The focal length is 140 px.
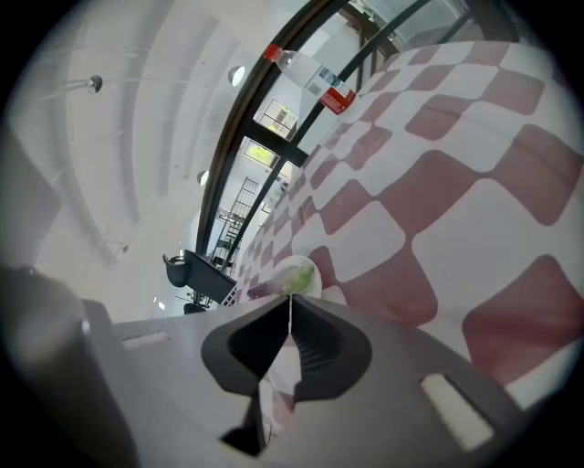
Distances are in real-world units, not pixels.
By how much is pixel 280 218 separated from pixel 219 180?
33.9cm

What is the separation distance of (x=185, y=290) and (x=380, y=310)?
18.727 ft

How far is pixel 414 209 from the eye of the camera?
0.108 metres

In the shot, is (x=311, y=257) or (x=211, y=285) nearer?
(x=311, y=257)

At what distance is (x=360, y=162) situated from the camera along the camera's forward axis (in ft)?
0.652

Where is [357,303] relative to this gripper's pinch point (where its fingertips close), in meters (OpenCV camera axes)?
(0.074, 0.023, 0.022)

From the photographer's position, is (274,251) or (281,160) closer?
(274,251)

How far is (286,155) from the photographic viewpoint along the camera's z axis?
494 millimetres

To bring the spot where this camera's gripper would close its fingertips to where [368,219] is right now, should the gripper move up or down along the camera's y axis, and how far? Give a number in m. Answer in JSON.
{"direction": "up", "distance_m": 0.066}

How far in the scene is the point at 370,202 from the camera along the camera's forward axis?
6.27 inches

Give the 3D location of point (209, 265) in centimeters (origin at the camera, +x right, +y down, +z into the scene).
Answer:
(-47.5, 19.7, 70.6)

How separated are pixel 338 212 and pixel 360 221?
0.050 m

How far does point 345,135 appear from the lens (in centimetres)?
26.7

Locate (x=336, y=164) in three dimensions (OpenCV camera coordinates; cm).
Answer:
(8.8, -13.6, 26.0)

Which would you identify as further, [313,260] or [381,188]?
[313,260]

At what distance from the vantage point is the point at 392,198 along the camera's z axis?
133mm

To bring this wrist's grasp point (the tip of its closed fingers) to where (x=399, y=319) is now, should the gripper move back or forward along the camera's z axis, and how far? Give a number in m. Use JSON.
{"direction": "back", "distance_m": 0.019}

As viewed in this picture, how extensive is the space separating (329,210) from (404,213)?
124 mm

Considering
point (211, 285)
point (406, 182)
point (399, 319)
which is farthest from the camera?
point (211, 285)

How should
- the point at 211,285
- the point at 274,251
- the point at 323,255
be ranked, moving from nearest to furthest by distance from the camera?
the point at 323,255 → the point at 274,251 → the point at 211,285

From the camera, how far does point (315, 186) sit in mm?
306

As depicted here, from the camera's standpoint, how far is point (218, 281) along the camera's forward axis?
2.475ft

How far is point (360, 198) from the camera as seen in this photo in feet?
0.579

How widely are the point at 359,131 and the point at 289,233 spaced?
0.270 meters

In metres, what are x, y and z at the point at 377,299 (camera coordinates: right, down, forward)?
(0.080, 0.065, 0.112)

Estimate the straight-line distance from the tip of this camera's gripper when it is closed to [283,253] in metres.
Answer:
0.217
